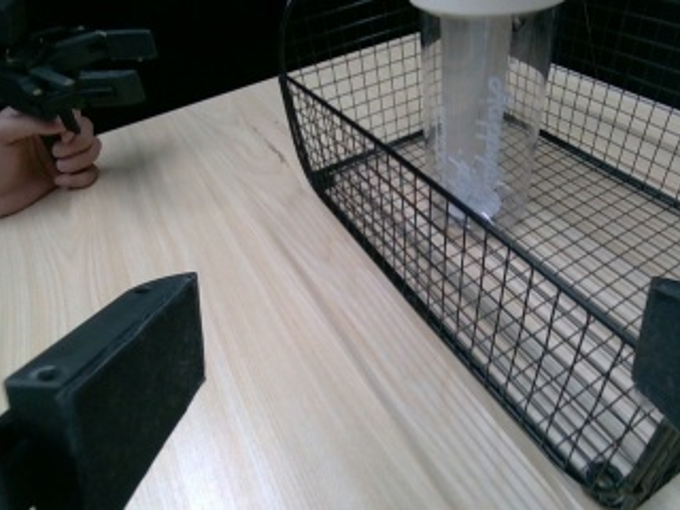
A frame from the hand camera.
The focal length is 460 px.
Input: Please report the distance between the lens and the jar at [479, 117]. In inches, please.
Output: 10.0
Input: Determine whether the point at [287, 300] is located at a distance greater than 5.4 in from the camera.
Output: yes
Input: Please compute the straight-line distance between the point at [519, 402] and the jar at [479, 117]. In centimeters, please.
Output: 15.5
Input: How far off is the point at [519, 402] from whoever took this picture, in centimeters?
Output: 23.1
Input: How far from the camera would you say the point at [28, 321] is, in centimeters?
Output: 33.6
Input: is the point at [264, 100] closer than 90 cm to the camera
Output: yes
